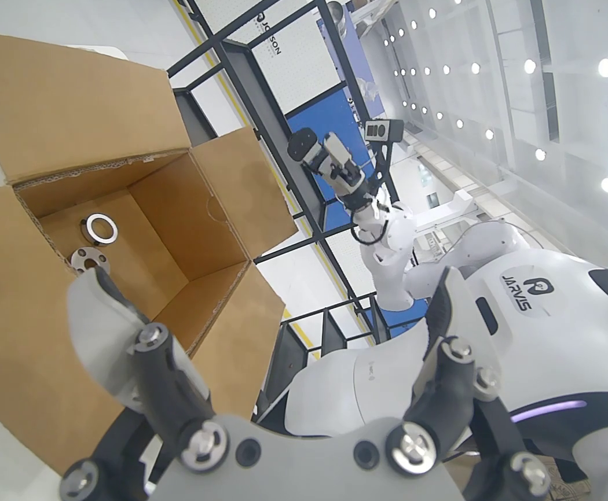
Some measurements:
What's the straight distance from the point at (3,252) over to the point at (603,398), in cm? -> About 56.0 centimetres
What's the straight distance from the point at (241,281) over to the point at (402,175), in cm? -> About 650.3 centimetres
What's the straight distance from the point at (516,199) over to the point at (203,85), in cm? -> About 564.1 centimetres
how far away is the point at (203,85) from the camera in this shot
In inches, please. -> About 94.4 inches
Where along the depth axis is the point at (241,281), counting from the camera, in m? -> About 0.485 metres
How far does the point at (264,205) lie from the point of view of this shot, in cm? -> About 54.4 centimetres
